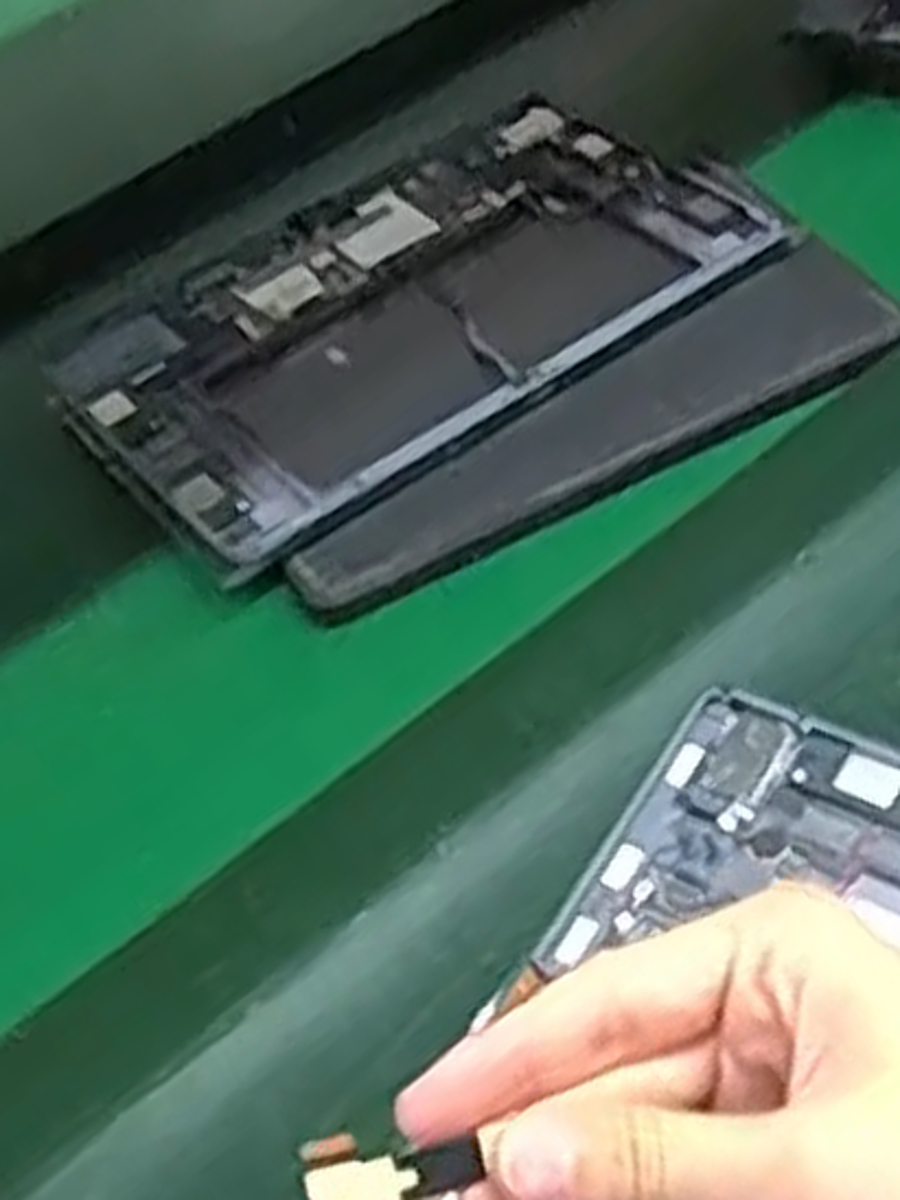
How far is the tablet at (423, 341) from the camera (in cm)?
66.9
